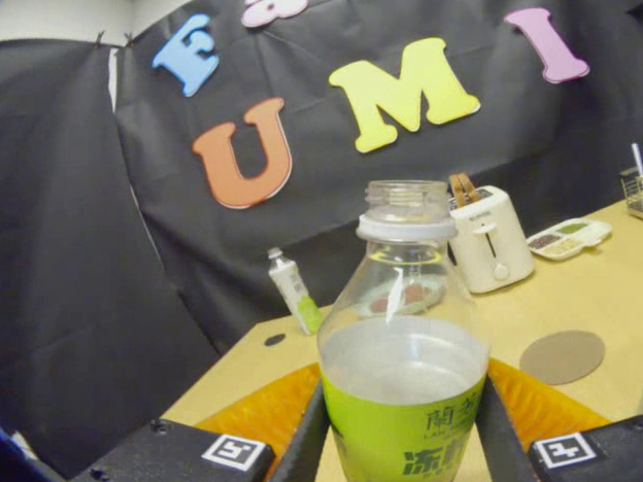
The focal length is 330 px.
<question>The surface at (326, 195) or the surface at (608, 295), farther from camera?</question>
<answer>the surface at (326, 195)</answer>
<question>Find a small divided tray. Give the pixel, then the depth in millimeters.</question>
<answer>(569, 237), 502mm</answer>
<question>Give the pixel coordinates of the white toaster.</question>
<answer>(492, 239)</answer>
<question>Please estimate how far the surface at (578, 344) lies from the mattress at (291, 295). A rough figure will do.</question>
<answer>no mattress in view</answer>
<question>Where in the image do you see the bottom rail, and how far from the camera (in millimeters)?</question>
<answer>bottom rail not visible</answer>
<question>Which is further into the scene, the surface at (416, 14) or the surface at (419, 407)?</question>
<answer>the surface at (416, 14)</answer>
